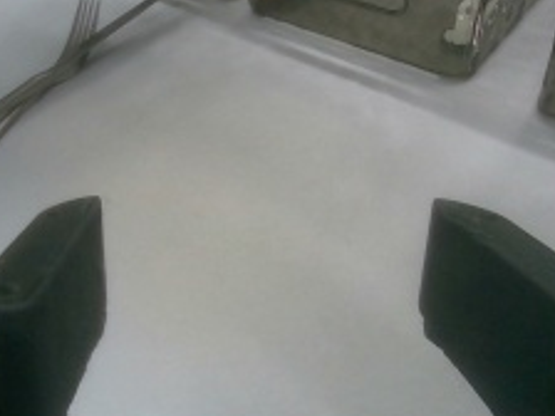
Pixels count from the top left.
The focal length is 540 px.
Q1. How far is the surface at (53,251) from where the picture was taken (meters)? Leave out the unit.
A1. 0.076

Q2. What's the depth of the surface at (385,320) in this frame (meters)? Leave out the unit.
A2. 0.216

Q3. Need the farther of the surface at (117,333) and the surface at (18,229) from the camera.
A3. surface at (18,229)

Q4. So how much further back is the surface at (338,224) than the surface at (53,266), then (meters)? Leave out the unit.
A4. 0.174

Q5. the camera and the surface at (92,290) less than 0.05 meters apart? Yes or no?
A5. no

